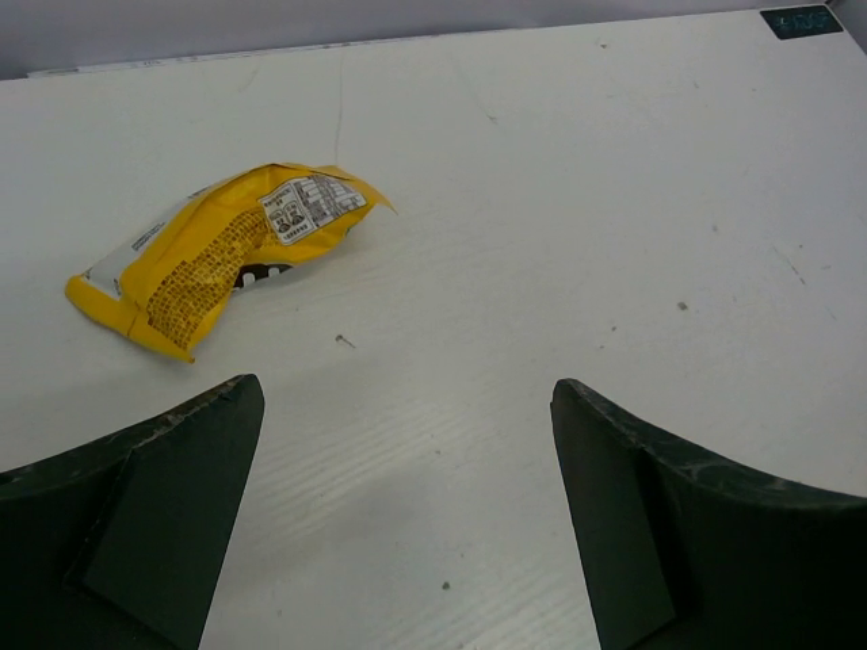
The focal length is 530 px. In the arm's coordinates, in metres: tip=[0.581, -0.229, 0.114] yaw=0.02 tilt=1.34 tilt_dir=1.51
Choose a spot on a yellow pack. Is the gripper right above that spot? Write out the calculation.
Yellow pack: at (160, 290)
Spot straight below the gripper: (347, 455)
Gap right in the image ≈ -0.081 m
Gap up in the image ≈ 0.052 m
Image right, in the arm's axes = (cos(yaw), sin(yaw)) = (cos(0.02), sin(0.02)) = (1.000, 0.020)
Image up, in the arm's axes = (-sin(yaw), cos(yaw)) = (-0.020, 1.000)
Move = gap right × image right + gap up × image up = -0.081 × (1.000, 0.020) + 0.052 × (-0.020, 1.000) = (-0.082, 0.050) m
Target = tip + move = (0.581, -0.229) + (-0.082, 0.050) = (0.499, -0.179) m
Length of the move = √((-0.082)² + 0.050²) = 0.096 m
Lined up (within 0.02 m)? 0.096 ≥ 0.02, so no
